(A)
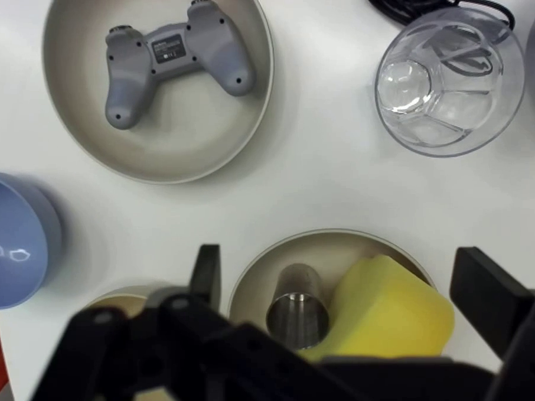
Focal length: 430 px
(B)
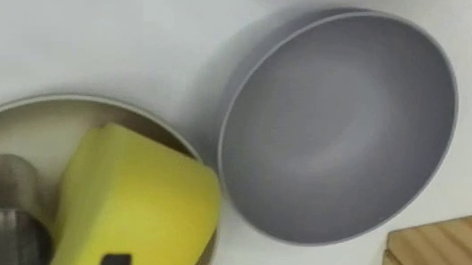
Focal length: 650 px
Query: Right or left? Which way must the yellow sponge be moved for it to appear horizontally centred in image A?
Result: left
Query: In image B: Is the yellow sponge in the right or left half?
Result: left
